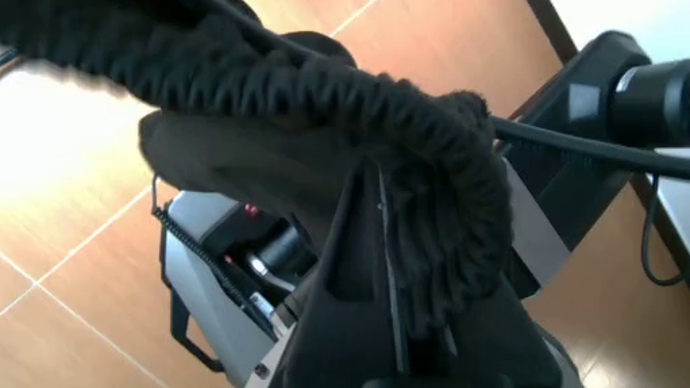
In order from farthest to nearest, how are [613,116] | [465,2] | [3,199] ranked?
[465,2]
[3,199]
[613,116]

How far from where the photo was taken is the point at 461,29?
1.327 metres

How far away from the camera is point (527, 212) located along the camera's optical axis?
0.403 metres

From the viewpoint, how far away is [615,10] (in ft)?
3.984

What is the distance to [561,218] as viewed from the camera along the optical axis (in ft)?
1.372

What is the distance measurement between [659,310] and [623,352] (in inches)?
9.16

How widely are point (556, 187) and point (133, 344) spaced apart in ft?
3.416

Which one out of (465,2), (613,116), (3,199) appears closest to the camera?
(613,116)

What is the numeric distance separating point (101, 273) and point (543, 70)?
56.70 inches

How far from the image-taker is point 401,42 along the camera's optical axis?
1260 mm

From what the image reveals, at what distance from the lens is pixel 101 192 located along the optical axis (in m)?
1.026

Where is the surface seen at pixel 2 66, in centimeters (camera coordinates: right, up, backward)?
(-71.9, 26.7, -94.0)

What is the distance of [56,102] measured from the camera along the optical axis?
0.980m

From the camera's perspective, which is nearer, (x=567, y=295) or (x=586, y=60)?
(x=586, y=60)

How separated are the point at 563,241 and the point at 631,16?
3.692 feet

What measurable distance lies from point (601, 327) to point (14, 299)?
1.758 m

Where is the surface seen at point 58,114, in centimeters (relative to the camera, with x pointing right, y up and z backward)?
(-62.9, 17.6, -98.3)

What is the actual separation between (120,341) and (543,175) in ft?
3.428

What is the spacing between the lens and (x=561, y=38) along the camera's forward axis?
4.644ft

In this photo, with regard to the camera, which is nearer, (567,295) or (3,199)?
(3,199)

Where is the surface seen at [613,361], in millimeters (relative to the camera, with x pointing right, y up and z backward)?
(994, -620, -1585)

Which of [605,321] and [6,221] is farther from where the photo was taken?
[605,321]

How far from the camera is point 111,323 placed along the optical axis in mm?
1057
